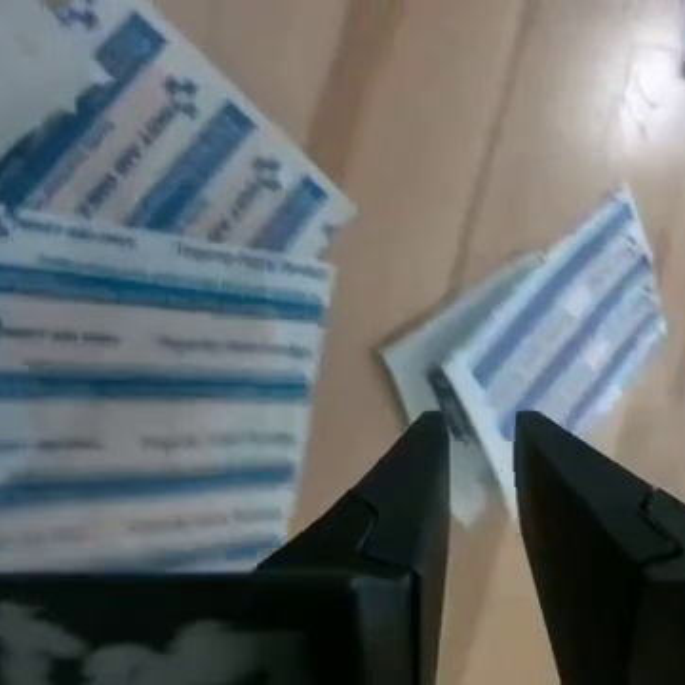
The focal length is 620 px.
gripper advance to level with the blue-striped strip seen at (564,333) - 6.6 centimetres
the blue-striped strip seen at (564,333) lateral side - right
